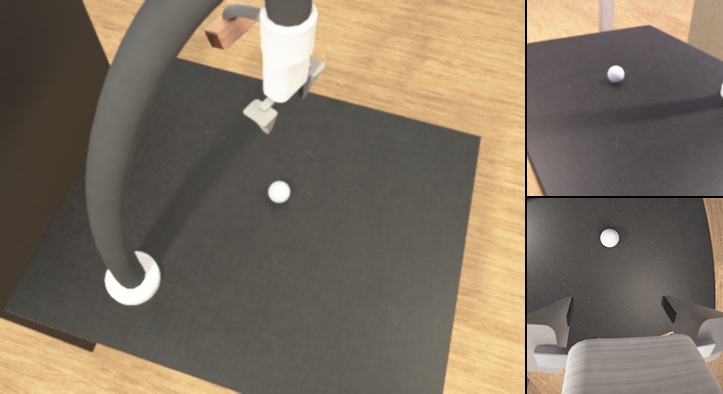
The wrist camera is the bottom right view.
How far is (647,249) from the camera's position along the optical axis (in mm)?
393

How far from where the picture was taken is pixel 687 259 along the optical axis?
16.46 inches

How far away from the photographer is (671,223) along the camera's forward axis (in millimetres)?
367

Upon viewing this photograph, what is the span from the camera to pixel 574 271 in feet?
1.301

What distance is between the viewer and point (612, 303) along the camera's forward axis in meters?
0.456

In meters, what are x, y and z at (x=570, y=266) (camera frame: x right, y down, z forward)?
(-0.131, -0.071, 0.388)

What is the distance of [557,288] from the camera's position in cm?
41.3

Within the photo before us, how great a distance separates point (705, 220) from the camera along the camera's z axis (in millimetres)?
371

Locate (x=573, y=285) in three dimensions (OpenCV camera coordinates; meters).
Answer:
(-0.130, -0.027, 0.414)

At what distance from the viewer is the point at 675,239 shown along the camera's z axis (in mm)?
388

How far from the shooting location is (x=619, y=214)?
1.129 ft
